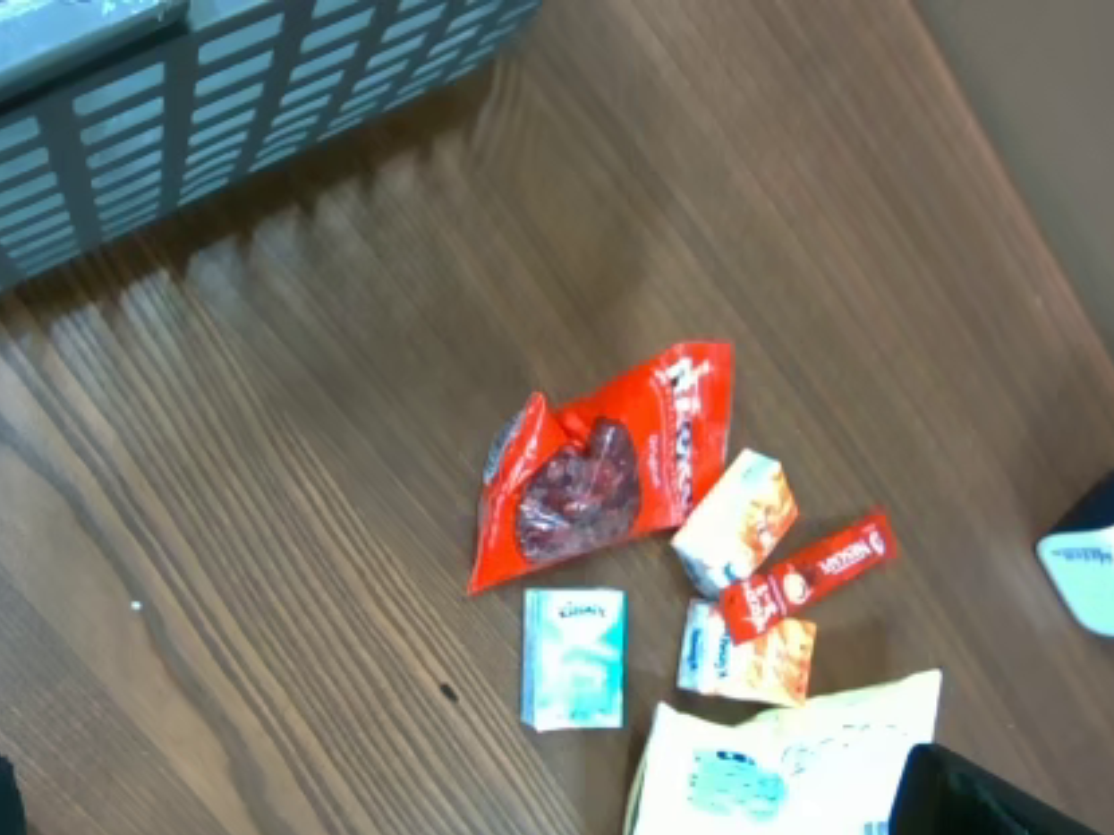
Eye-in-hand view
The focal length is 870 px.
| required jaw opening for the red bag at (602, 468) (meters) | 0.08 |
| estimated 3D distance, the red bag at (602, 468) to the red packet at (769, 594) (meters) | 0.14 |
